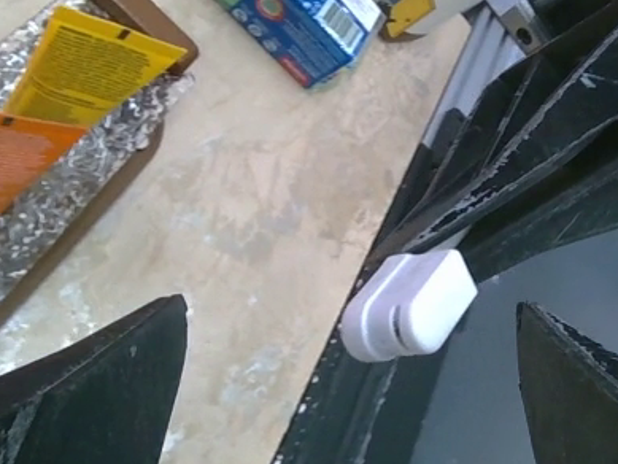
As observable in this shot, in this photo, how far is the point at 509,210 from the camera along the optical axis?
0.155m

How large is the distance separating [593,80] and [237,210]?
0.350m

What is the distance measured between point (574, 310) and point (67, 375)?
2.277ft

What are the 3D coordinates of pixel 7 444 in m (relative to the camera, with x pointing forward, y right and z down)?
(0.081, -0.036, 0.026)

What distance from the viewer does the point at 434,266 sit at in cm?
14.1

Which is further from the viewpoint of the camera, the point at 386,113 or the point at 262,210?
the point at 386,113

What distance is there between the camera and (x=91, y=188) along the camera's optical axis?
30.7 cm

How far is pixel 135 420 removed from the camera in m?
0.121

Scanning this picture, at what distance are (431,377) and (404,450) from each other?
0.225 ft

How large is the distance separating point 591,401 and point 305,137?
448mm

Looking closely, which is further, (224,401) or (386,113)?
(386,113)

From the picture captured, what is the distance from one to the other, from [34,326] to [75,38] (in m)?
0.197

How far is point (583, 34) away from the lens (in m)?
0.159

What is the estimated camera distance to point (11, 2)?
401 mm

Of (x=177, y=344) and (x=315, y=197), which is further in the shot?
(x=315, y=197)

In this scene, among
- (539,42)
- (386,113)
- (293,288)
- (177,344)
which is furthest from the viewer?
(386,113)

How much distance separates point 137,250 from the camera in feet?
1.353

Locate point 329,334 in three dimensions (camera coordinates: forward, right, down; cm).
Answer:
(49.0, 1.7, 8.0)

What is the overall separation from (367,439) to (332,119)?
26.7cm

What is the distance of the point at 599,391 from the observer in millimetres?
87

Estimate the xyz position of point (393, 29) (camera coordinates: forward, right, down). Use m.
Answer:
(0.596, 0.083, -0.199)

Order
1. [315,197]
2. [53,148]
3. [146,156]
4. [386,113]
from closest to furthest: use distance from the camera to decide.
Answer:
[53,148]
[146,156]
[315,197]
[386,113]

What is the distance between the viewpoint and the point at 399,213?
57.0 cm
